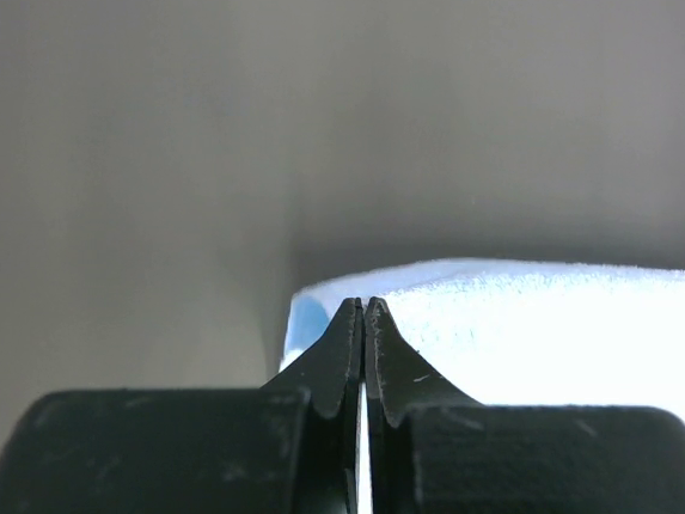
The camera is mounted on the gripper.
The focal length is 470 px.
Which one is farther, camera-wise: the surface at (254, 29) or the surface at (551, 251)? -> The surface at (551, 251).
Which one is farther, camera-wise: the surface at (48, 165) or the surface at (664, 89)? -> The surface at (664, 89).
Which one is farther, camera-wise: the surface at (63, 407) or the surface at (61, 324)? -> The surface at (61, 324).
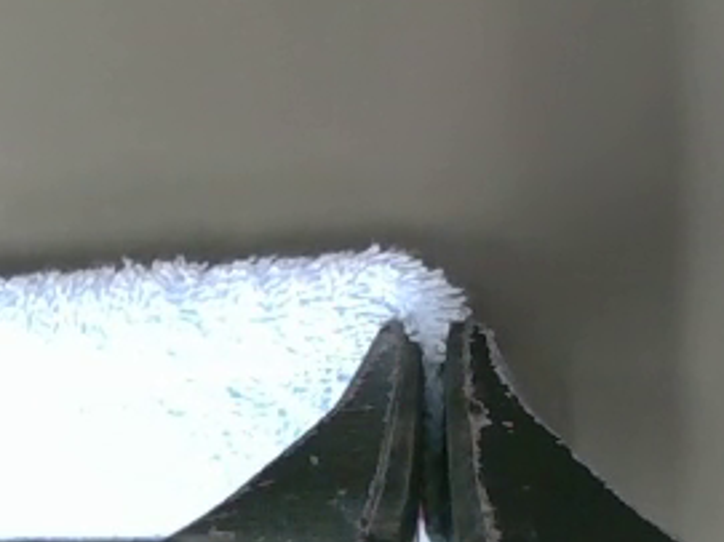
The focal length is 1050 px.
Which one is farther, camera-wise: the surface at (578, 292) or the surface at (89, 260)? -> The surface at (89, 260).
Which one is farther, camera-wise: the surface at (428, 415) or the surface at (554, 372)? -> The surface at (554, 372).
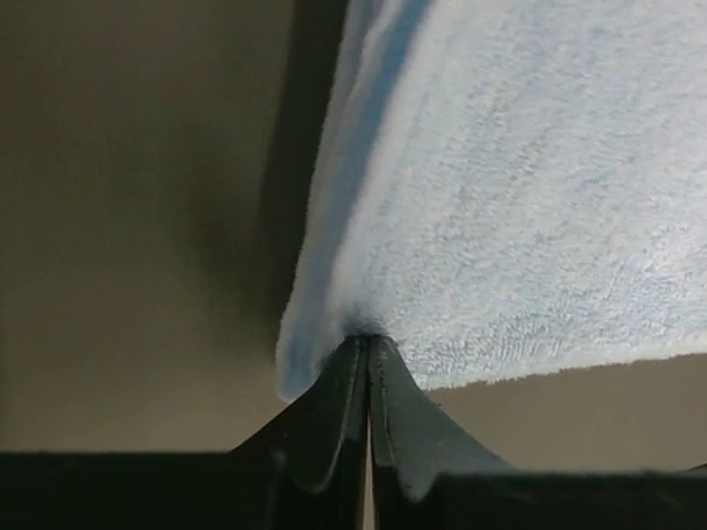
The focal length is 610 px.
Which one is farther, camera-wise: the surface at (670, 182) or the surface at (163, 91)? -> The surface at (670, 182).
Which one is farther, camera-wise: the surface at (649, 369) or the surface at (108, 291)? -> The surface at (649, 369).
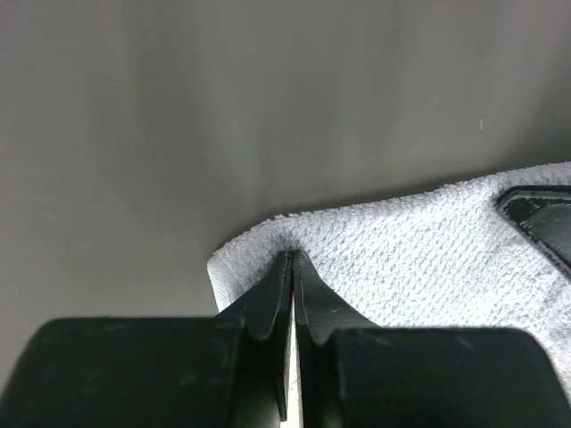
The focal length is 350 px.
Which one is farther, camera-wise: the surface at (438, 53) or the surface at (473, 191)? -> The surface at (473, 191).
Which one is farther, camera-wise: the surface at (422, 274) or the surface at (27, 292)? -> The surface at (422, 274).
